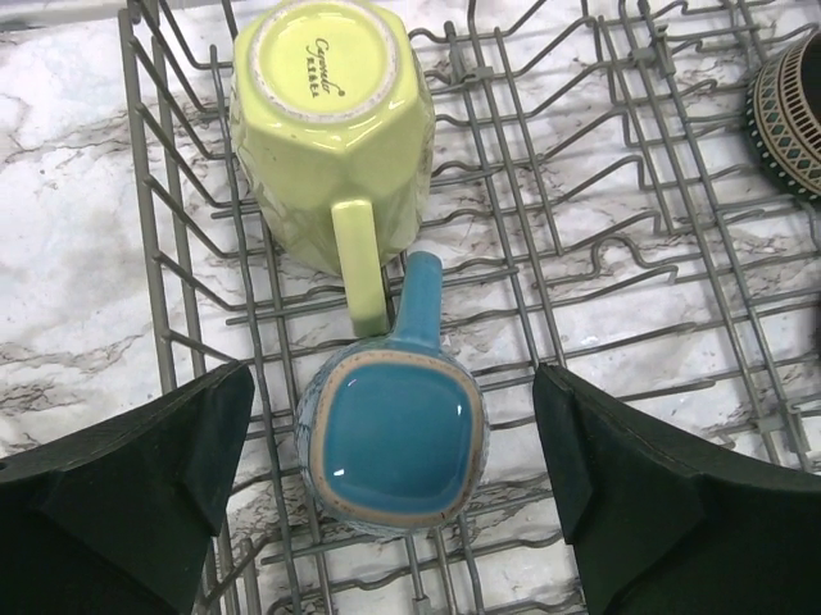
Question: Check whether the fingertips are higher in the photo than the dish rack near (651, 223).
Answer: no

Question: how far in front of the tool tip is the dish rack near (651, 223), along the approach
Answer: 14.9 centimeters

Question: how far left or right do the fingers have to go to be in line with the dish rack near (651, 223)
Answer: 14.7 centimeters to the right

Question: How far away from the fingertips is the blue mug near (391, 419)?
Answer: 1.2 centimeters

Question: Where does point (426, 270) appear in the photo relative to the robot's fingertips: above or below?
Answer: above

